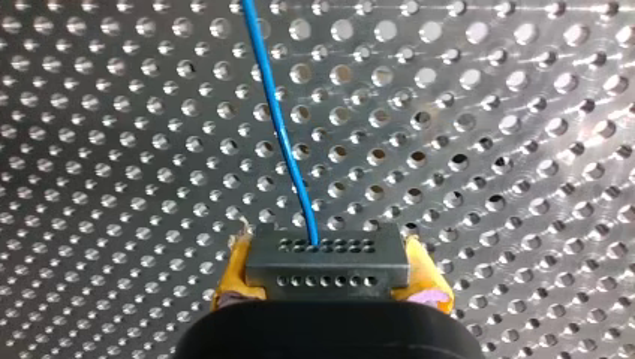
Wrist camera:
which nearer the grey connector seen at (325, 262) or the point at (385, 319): the point at (385, 319)
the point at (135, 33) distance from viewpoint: 23.1 cm
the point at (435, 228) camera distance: 23.9 cm
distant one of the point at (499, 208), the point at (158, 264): the point at (158, 264)
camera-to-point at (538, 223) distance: 22.6 cm
